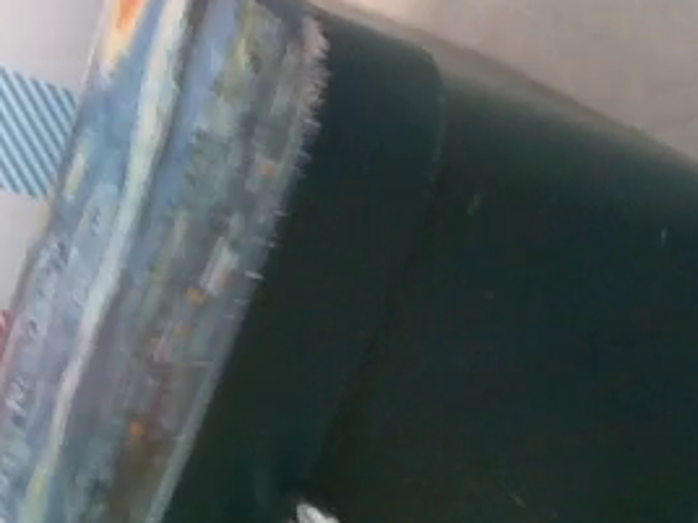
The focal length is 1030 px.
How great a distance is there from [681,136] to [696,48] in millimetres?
15

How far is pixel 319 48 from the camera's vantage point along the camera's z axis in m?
0.10

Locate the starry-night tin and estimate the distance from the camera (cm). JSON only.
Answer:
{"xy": [574, 336], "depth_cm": 12.2}

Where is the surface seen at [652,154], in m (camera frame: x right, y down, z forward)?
(0.038, -0.013, 0.127)

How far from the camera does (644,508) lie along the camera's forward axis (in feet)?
0.45

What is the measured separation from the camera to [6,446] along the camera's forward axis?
7.70 inches

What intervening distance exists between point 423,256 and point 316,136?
0.02 metres

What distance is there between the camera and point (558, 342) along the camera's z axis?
0.12 metres

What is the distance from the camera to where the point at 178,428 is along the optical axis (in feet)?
0.37

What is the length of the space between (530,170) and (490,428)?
0.103 feet

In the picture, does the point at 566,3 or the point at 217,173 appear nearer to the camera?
the point at 217,173

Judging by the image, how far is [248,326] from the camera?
0.348 ft

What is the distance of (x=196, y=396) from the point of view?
11.0 cm

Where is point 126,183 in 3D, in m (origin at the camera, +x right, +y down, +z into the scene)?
(-0.035, -0.013, 0.162)

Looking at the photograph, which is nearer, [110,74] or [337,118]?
[337,118]

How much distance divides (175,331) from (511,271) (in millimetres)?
40

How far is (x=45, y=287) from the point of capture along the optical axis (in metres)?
0.20

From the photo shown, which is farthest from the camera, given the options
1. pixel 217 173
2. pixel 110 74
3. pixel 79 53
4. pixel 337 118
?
pixel 79 53
